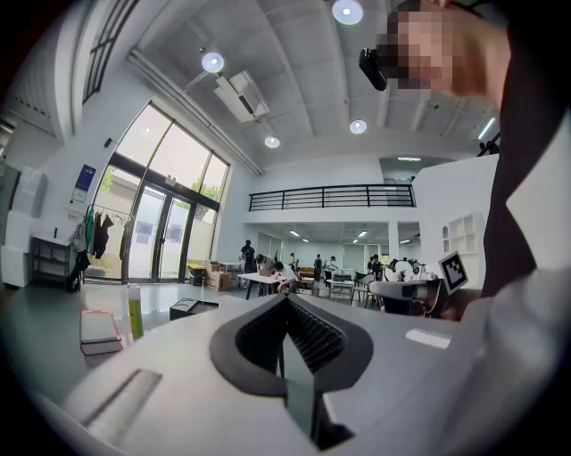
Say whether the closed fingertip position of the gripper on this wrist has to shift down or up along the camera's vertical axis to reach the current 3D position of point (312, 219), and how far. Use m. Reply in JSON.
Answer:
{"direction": "up", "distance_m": 0.339}

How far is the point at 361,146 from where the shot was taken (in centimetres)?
443.8

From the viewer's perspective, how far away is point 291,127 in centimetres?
465.0

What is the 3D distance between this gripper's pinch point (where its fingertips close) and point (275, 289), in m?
3.17

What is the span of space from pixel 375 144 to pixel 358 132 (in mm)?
1526

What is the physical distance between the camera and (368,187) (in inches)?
162.08

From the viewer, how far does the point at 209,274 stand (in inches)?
137.74

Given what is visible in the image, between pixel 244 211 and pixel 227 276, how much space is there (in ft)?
8.97

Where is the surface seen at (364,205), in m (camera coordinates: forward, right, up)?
(4.037, 2.591, 0.754)

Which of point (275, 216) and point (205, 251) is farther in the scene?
point (275, 216)

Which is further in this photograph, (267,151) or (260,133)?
(267,151)

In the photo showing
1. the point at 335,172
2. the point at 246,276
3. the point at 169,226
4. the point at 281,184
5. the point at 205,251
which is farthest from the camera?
the point at 281,184

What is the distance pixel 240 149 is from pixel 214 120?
133.2 cm

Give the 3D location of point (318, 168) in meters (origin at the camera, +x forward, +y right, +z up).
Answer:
(4.920, 1.262, 2.318)

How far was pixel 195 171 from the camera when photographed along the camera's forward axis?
3601mm

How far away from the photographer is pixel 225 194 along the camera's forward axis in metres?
4.51

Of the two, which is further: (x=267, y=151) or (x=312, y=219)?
(x=267, y=151)

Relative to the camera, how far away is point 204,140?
3541 millimetres

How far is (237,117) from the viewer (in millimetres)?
3367

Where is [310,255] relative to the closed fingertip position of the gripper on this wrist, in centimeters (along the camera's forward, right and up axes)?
(710.1, 132.6, -143.0)

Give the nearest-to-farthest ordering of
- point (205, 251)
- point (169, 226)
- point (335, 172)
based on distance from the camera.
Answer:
1. point (169, 226)
2. point (205, 251)
3. point (335, 172)

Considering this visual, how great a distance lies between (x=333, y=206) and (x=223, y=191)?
12.860 ft

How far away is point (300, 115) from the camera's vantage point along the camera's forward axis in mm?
4076

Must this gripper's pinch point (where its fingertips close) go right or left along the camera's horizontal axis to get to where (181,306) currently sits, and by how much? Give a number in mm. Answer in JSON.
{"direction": "left", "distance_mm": 622}

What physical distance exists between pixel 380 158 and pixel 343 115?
7.026 ft

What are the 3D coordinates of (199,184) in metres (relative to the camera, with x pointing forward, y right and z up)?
(3.741, -2.725, 1.377)

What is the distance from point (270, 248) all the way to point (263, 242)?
700mm
